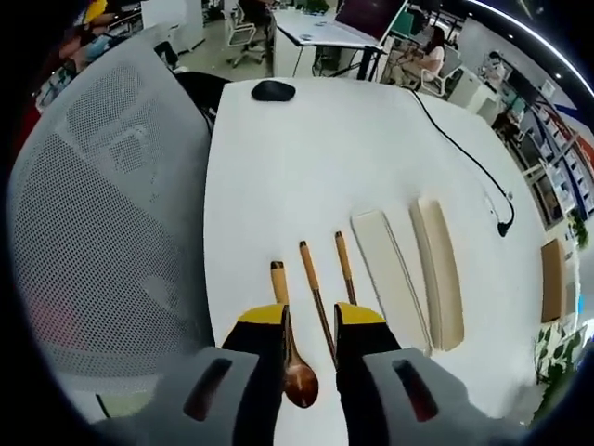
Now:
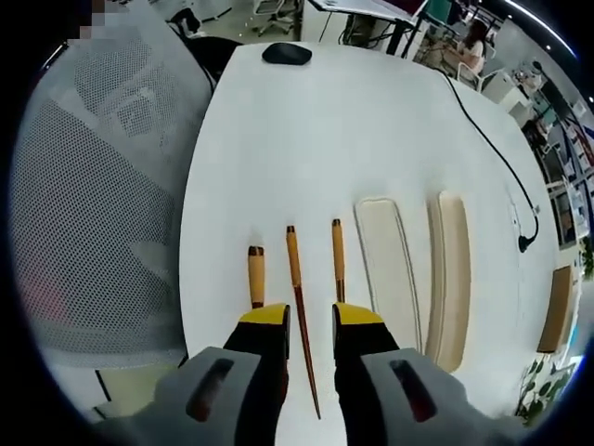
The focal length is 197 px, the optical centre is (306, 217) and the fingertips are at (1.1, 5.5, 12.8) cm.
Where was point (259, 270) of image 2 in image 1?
[281, 281]
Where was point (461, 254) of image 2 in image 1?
[444, 245]
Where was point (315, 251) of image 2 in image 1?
[324, 259]
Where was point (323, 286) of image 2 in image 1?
[336, 287]
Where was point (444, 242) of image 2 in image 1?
[427, 238]
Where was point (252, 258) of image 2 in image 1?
[274, 271]
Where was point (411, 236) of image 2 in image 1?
[400, 237]
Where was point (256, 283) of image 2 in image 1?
[280, 292]
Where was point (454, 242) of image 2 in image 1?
[436, 236]
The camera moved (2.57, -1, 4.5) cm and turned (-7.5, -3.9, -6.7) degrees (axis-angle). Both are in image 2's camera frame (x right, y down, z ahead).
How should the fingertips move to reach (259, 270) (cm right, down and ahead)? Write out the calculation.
Match in image 1: (281, 281)
Lens distortion: small
With the camera's turn undone = (281, 281) rotated by (7.5, 3.9, 6.7) degrees = (290, 251)
Disparity in x = 290 - 259 = 31 px
Pixels from centre = 290 - 306 = -16 px
Depth = (focal length × move right - pixels from centre × move ahead) / disparity = (197 × 2.57 - (-16) × 4.5) / 31 = (506.29 - (-72)) / 31 = 578.29 / 31 = 18.7 cm
Right of the camera ≈ -4.7 cm
Down from the camera ≈ 5.3 cm
Offset = (right, down, depth) - fingertips = (-4.7, 5.3, 18.7) - (1.1, 5.5, 12.8) = (-5.8, -0.2, 5.9) cm
Between the fingers? no
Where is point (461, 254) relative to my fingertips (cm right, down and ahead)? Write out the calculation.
Match in image 1: (444, 245)
Lens distortion: too large to triangulate
Depth by eye ≈ 18.6 cm
Right of the camera ≈ 19.3 cm
Down from the camera ≈ 4.6 cm
Offset = (right, down, depth) - fingertips = (19.3, 4.6, 18.6) - (1.1, 5.5, 12.8) = (18.2, -0.9, 5.8) cm
Between the fingers? no
